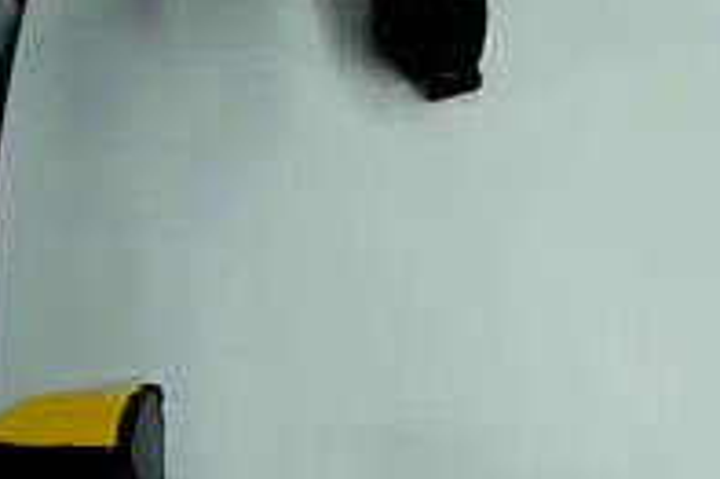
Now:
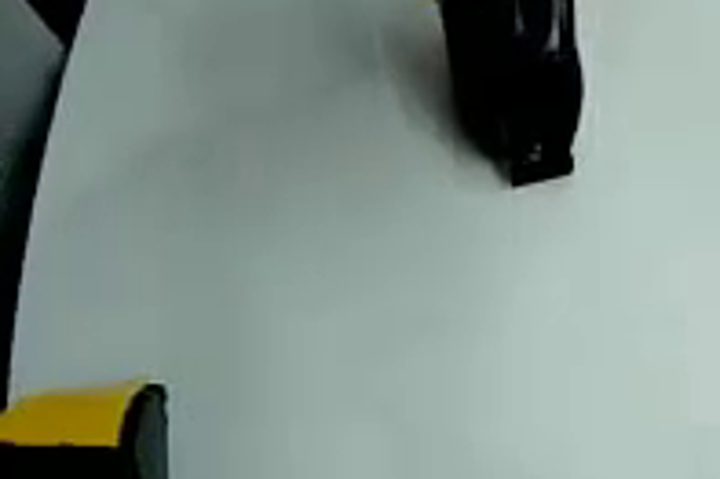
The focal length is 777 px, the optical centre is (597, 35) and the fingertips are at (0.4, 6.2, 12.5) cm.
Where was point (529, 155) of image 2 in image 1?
[443, 73]
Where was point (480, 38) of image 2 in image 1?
out of view
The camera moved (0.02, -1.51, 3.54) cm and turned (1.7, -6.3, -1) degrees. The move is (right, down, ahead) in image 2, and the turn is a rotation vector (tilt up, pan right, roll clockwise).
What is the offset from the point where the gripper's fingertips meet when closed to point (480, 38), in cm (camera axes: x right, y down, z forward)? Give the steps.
In image 1: out of view, so can't triangulate
Estimated depth ≈ 26.7 cm
Right of the camera = (x - centre x) · depth / focal length = (480 - 597) · 26.7 / 777 = -4.0 cm
Down from the camera = (y - centre y) · depth / focal length = (38 - 35) · 26.7 / 777 = 0.1 cm
Offset = (right, down, depth) - fingertips = (-4.0, 0.1, 26.7) - (0.4, 6.2, 12.5) = (-4.4, -6.1, 14.2) cm
If I closed now, would that point be between the fingertips? no
